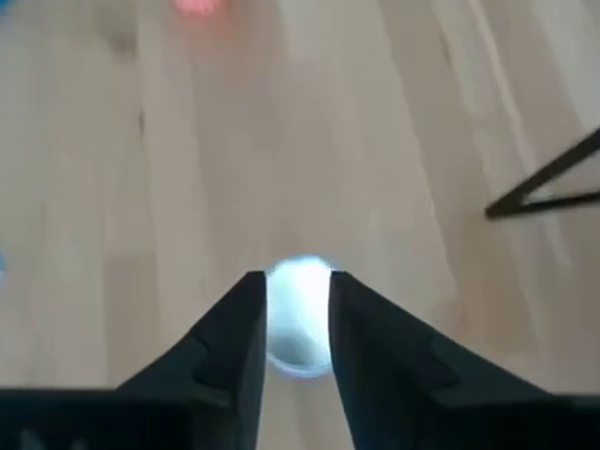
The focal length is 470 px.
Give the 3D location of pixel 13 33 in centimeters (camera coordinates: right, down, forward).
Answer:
(-29.0, -19.4, 43.4)

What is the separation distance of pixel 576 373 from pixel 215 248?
28.8 centimetres

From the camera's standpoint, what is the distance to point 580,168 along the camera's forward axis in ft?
1.351

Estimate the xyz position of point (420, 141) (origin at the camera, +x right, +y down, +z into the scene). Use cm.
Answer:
(10.3, -7.3, 41.5)

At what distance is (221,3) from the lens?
17.64 inches

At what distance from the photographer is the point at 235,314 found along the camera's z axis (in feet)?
0.257

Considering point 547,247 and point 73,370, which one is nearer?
point 73,370

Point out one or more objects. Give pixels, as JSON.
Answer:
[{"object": "can", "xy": [295, 331]}]

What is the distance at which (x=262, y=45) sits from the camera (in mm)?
437

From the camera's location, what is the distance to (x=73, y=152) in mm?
401

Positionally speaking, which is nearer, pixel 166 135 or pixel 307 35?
pixel 166 135

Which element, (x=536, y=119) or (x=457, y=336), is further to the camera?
(x=536, y=119)

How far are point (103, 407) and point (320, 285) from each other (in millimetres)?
251

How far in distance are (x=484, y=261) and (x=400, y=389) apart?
34.3 centimetres

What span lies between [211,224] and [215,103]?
0.115 m

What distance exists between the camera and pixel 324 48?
0.438 m

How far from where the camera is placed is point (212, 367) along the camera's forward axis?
6.1cm

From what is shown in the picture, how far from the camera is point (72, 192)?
0.391 metres
